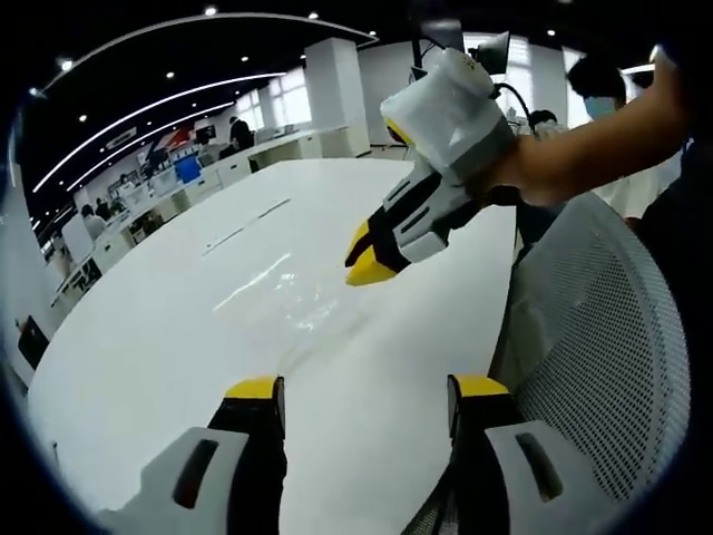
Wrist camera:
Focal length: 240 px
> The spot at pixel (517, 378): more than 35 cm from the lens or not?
No
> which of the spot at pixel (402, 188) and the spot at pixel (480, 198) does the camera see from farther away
The spot at pixel (402, 188)
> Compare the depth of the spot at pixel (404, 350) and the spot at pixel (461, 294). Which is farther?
The spot at pixel (461, 294)
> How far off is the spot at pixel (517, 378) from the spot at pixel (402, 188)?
22.6 cm
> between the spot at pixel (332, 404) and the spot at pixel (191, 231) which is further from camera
The spot at pixel (191, 231)
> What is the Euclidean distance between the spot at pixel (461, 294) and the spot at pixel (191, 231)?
79.2 cm
